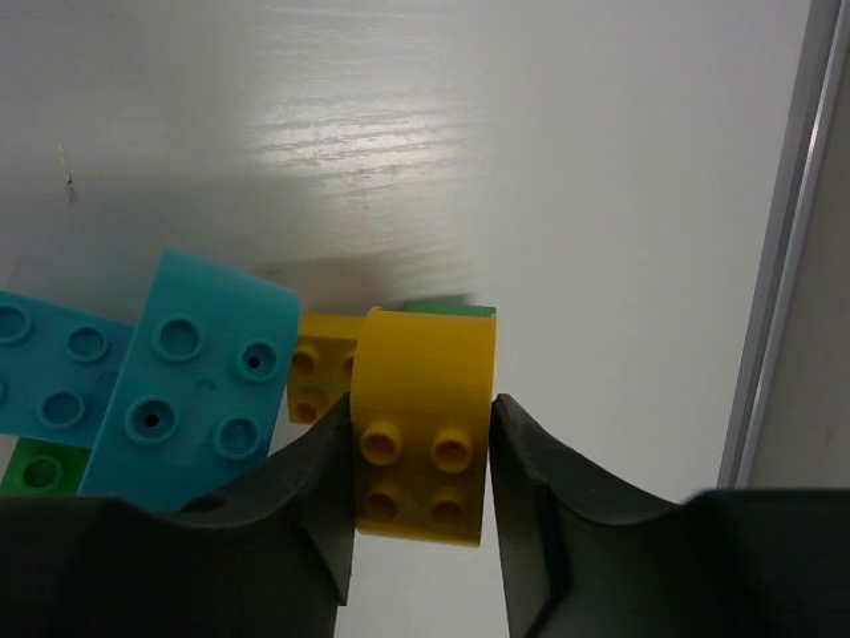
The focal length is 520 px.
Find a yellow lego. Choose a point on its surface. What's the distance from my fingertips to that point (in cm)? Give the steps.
Where the fingertips would meet: pixel (424, 404), depth ~ 14.9 cm
Yellow lego: pixel (423, 372), depth ~ 12.0 cm
Forward = object depth - fingertip depth = 12.0 - 14.9 = -2.9 cm
Right of the fingertips ~ 0.0 cm
Down from the fingertips ~ -1.2 cm
Total distance = sqrt(forward**2 + right**2 + down**2) = sqrt((-2.9)**2 + 0.0**2 + (-1.2)**2) = 3.1 cm
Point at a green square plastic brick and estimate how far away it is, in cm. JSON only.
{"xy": [43, 468], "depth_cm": 12.7}
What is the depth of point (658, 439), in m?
0.27
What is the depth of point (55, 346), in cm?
11.9
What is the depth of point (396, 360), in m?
0.12
